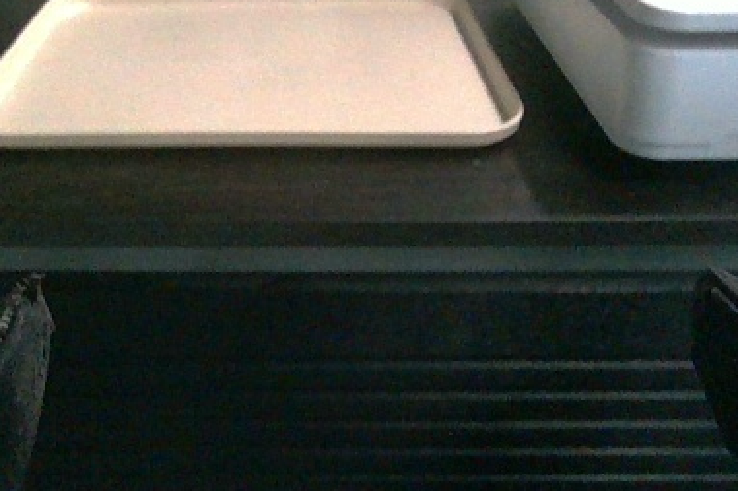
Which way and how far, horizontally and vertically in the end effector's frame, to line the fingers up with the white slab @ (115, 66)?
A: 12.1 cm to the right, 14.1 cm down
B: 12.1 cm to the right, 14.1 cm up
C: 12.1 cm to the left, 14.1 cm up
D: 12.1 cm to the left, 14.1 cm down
D: 12.1 cm to the left, 14.1 cm down
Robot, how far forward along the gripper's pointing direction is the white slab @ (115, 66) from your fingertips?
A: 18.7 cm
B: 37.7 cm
B: 37.7 cm
